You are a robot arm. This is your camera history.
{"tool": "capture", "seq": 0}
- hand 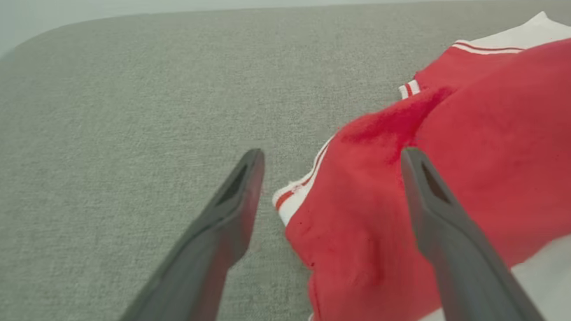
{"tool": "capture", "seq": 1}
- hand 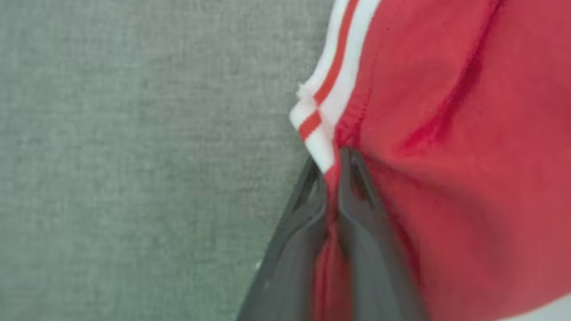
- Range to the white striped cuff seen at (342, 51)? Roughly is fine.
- Approx. 4 inches.
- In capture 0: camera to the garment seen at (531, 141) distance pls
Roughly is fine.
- Approx. 6 inches.
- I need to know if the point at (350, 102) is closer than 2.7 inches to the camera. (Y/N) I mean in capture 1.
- N.
